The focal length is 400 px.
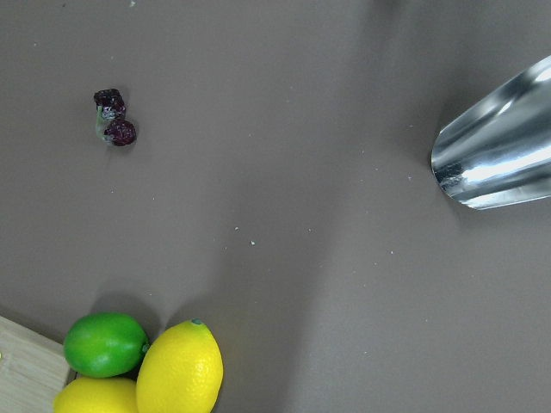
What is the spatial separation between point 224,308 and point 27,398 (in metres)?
0.208

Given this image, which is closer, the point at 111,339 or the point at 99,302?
the point at 111,339

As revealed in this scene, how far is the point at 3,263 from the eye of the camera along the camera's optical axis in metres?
0.390

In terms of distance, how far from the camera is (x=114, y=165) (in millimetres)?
369

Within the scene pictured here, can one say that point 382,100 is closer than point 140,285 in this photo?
Yes

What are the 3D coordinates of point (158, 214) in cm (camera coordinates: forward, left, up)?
(36.2, 10.7, -0.9)

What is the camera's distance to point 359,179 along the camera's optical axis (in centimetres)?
33.2

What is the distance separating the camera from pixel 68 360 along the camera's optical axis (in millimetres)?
330

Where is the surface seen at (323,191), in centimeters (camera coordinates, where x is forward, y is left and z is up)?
(33.7, -3.9, 1.2)

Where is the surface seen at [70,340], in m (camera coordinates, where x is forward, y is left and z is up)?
(0.328, 0.170, -0.112)

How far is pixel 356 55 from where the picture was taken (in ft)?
1.090

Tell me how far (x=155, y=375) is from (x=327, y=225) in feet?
0.591

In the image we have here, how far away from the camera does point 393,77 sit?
32.7 cm

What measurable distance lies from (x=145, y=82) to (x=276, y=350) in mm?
267

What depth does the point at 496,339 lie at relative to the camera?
1.035 feet

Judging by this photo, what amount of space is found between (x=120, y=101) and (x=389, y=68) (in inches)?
9.25

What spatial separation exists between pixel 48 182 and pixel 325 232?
26.7 cm

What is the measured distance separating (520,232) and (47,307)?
424 millimetres

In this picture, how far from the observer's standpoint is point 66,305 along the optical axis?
0.378 meters

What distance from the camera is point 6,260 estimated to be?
1.276ft

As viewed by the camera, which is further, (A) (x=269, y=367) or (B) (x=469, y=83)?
(A) (x=269, y=367)
